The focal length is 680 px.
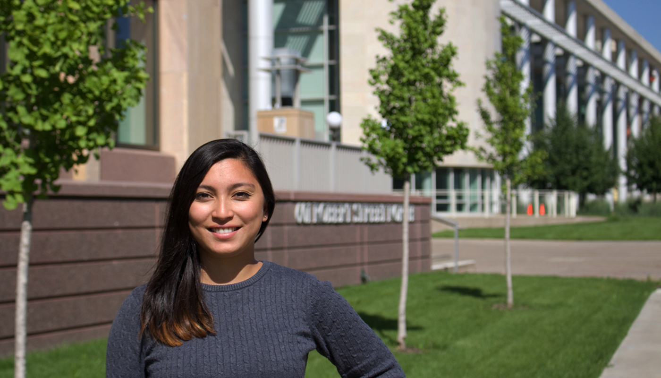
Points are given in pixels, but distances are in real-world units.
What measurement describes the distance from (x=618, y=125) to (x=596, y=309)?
181ft

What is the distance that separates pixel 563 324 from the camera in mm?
9195

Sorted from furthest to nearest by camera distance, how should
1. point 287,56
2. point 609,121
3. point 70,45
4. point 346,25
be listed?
point 609,121 → point 346,25 → point 287,56 → point 70,45

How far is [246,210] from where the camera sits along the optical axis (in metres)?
2.16

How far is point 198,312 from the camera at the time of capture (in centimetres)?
206

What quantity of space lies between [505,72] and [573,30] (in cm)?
3898

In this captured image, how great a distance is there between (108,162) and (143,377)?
920 cm

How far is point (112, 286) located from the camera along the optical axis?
8562 millimetres

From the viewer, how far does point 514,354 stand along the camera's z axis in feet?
24.5

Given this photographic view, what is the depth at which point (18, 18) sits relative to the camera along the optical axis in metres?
4.70

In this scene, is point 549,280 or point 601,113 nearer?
point 549,280

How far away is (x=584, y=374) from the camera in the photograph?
6.54 m

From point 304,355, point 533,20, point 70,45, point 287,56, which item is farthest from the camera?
point 533,20

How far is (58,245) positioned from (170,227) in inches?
248

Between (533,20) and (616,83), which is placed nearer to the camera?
(533,20)

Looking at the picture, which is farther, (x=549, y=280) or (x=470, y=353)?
(x=549, y=280)

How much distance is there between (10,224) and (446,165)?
30.4m

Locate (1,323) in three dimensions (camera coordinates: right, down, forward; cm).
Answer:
(-355, 145, 730)

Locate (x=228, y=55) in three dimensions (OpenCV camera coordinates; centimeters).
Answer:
(-414, -540, 2741)

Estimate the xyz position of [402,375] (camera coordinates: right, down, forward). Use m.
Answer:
(0.24, 0.61, 2.21)

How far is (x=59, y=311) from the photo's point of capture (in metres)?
7.91

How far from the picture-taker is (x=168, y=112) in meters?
12.4

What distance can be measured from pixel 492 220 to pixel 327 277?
76.9 ft
